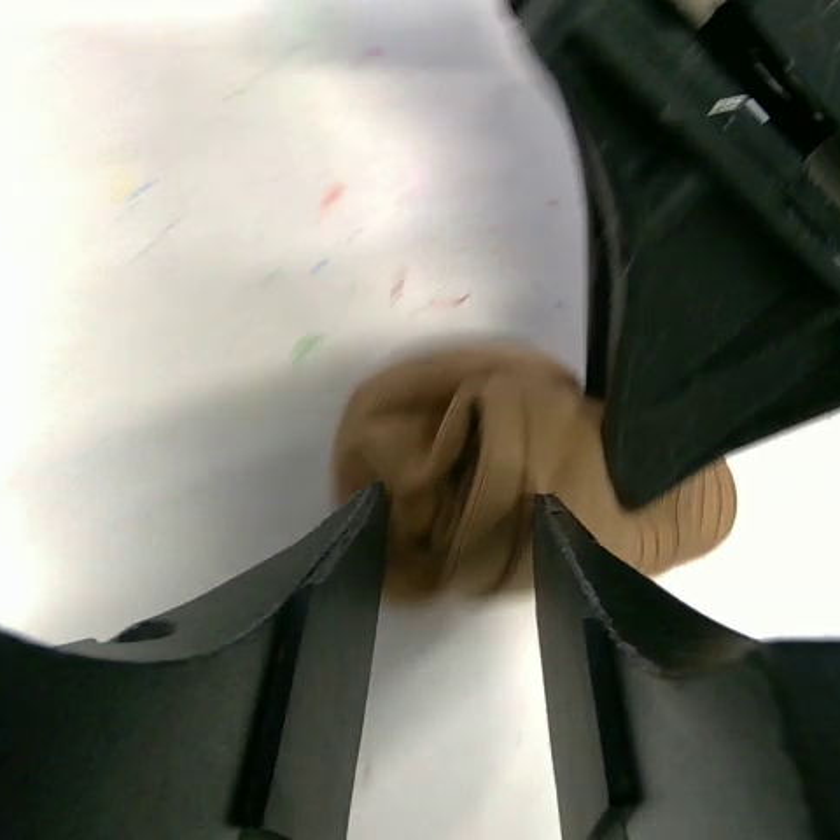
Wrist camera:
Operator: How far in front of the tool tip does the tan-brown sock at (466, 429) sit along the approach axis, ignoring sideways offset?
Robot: about 1.3 centimeters
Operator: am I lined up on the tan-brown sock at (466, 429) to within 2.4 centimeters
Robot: yes
